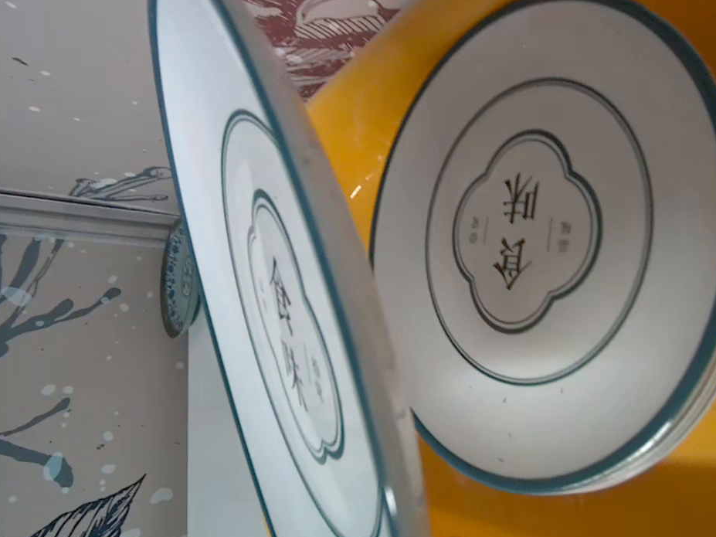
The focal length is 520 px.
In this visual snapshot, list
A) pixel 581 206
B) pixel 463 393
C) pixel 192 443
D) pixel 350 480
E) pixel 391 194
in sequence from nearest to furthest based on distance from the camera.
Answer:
1. pixel 350 480
2. pixel 581 206
3. pixel 463 393
4. pixel 391 194
5. pixel 192 443

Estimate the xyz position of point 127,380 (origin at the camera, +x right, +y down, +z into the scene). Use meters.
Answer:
(-0.304, 0.142, 0.751)

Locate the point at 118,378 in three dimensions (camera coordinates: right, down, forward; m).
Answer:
(-0.313, 0.139, 0.746)

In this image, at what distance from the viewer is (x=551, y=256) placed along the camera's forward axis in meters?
0.199

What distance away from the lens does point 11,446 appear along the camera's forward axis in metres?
0.676

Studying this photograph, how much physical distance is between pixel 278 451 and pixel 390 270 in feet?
0.388

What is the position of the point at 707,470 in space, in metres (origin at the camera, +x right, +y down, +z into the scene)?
(0.130, 0.070, 0.177)

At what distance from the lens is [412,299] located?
269mm

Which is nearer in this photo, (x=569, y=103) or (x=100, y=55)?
(x=569, y=103)

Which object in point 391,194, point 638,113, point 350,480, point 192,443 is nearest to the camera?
point 350,480

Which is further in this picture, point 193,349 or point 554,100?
point 193,349

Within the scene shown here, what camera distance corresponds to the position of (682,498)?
18.4 centimetres

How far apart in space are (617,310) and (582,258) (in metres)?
0.023

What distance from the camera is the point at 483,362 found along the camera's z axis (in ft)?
0.740

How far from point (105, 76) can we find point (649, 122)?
0.458 metres

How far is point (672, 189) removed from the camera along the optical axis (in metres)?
0.155

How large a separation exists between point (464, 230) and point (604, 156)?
7.6cm

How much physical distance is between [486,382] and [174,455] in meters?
0.650

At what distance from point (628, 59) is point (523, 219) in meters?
0.069

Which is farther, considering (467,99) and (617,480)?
(467,99)

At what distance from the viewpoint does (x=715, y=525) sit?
173 millimetres

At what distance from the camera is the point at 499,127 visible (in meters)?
0.227

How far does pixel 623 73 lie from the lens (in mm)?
170
